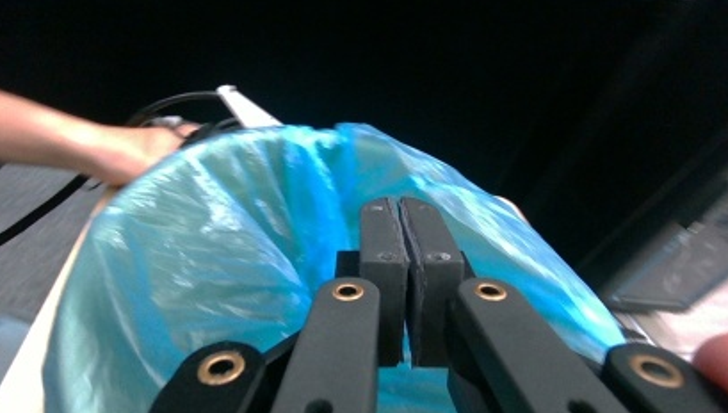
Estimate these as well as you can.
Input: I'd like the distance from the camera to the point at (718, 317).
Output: Roughly 1871 mm from the viewpoint.
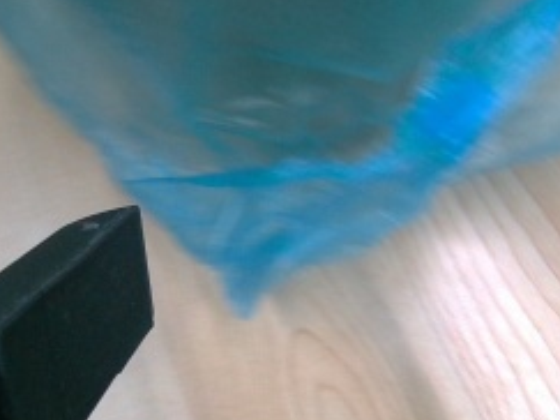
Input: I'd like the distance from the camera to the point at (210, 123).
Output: Roughly 228 mm from the viewpoint.
